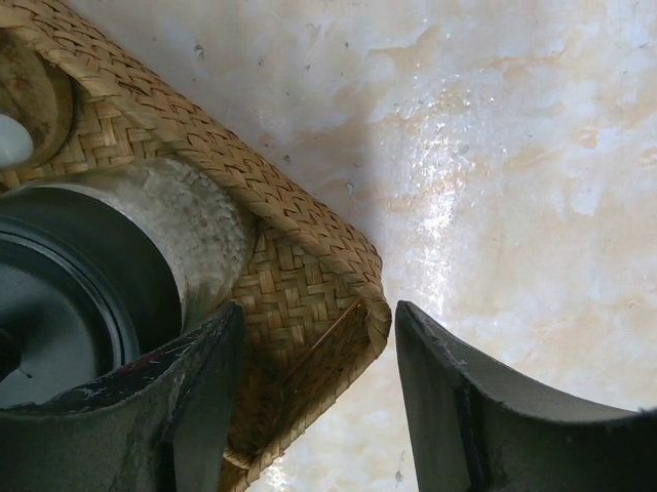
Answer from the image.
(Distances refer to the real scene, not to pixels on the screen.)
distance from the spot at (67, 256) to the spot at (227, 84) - 11 centimeters
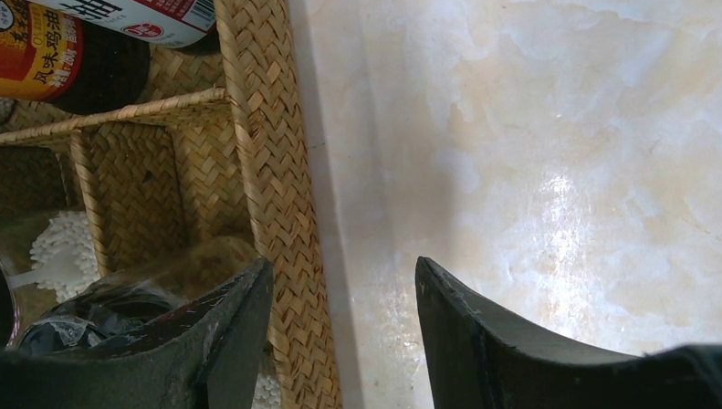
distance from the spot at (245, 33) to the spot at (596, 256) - 18 centimeters
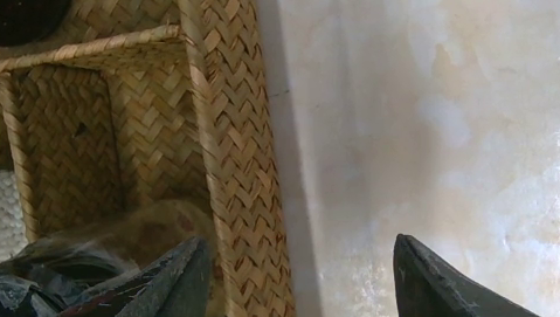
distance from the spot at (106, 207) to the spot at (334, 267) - 11 centimeters
